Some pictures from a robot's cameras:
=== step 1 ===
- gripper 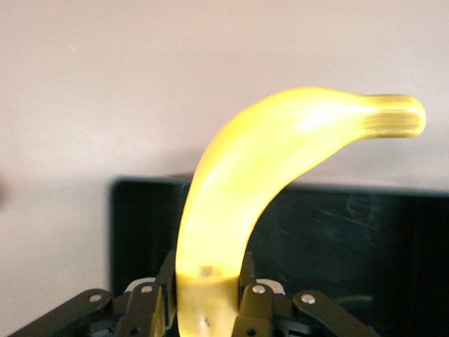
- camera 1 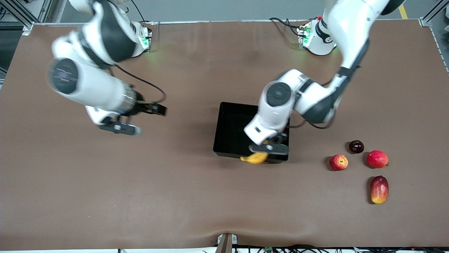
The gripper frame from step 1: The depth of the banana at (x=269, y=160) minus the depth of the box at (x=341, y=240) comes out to -0.21 m.
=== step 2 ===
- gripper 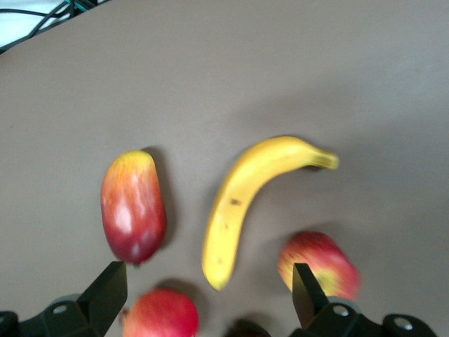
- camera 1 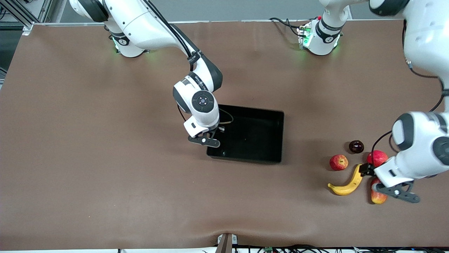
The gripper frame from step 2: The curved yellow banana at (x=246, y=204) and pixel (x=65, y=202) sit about 0.22 m from each other.
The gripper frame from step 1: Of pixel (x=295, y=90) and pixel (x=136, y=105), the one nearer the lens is pixel (x=295, y=90).
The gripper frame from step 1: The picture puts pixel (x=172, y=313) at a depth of 0.13 m.
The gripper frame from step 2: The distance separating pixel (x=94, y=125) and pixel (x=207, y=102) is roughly 0.14 m.
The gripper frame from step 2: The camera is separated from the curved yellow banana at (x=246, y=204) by 0.28 m.
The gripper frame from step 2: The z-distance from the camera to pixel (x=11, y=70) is 0.33 m.
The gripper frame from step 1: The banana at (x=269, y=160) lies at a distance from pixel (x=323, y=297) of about 0.06 m.
